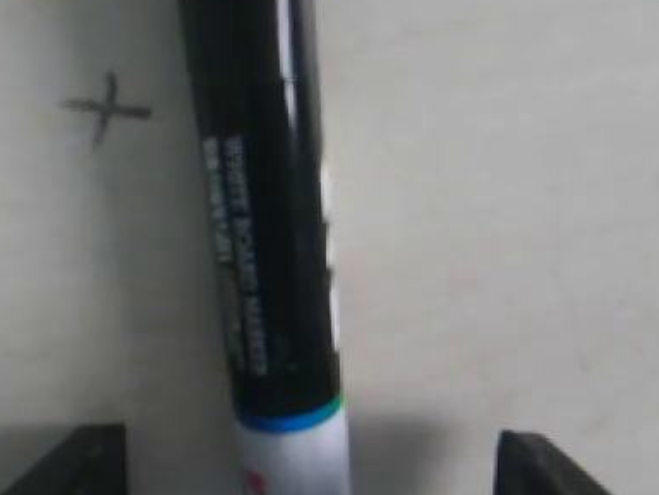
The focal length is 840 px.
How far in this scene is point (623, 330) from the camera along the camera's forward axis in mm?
127

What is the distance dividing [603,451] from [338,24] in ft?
0.259

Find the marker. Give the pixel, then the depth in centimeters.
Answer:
[278, 323], 10.1 centimeters

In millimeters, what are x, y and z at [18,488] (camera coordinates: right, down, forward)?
(-35, 27, 94)

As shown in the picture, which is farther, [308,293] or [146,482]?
[146,482]

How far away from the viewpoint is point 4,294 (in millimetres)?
111

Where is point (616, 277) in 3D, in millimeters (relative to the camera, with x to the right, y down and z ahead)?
(41, 4, 123)

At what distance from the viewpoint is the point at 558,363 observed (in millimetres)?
127

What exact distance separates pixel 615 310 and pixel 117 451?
7.3 cm

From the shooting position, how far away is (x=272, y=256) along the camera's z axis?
9.8 centimetres

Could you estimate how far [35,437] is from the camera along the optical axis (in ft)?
0.392

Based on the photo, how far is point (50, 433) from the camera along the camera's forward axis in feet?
0.392

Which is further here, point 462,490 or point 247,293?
point 462,490

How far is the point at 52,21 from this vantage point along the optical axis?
99mm

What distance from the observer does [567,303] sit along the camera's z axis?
0.123m

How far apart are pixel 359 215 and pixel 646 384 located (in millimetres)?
54
